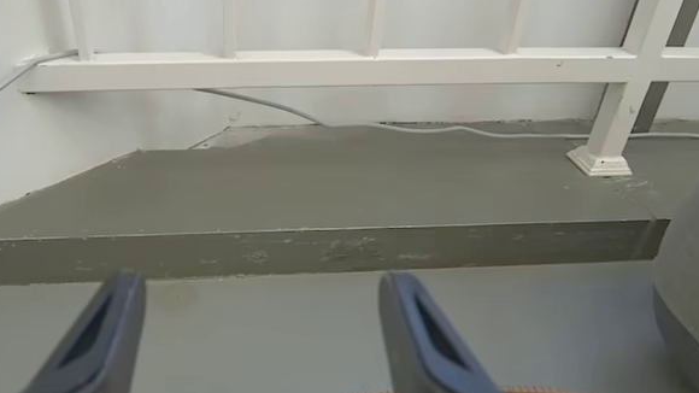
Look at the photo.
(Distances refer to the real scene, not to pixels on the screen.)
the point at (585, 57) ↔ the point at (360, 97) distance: 14 inches
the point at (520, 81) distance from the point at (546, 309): 13 inches
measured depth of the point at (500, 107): 46 inches
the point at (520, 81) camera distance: 35 inches
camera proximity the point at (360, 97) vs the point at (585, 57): The point at (585, 57)
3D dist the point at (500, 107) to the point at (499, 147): 5 inches
